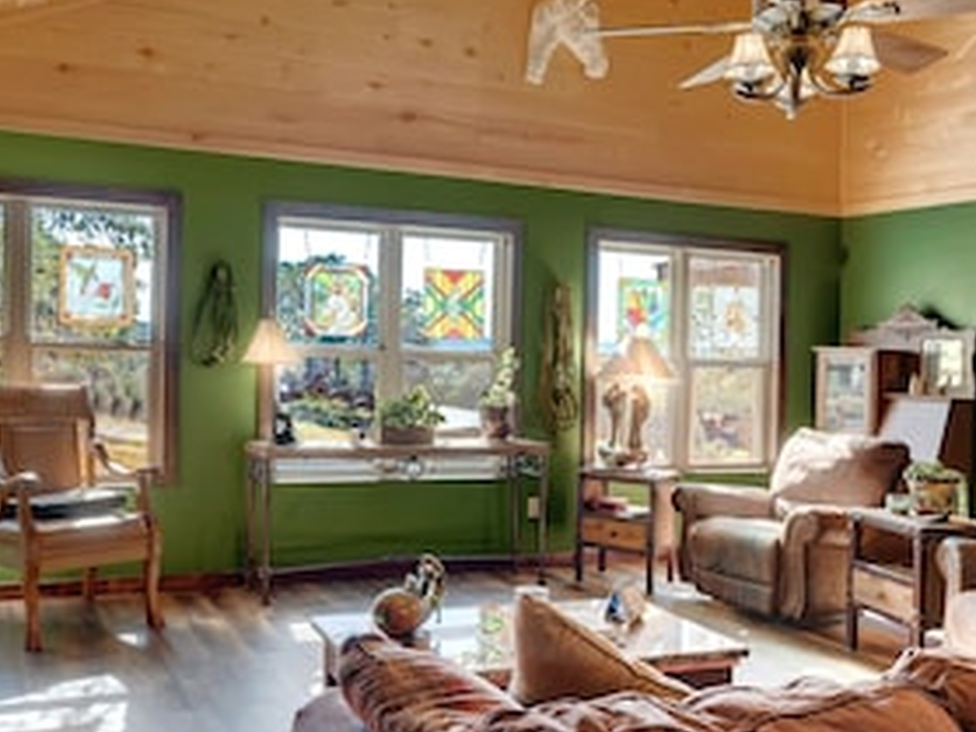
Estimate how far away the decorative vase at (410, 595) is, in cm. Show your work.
Edge pixels: (439, 557), (384, 635)
True span ~ 22.3 cm
Apparent span = sqrt((439 - 384)**2 + (635 - 557)**2) = 95 px
Focal length ~ 1080 px
Distance from the camera = focal length * true span / apparent span = 1080 * 22.3 / 95 = 253.5 cm
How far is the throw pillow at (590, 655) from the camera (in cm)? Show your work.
Edge pixels: (510, 688), (689, 690)
True span ~ 31.0 cm
Apparent span = sqrt((689 - 510)**2 + (690 - 688)**2) = 179 px
Distance from the camera = focal length * true span / apparent span = 1080 * 31.0 / 179 = 187.0 cm
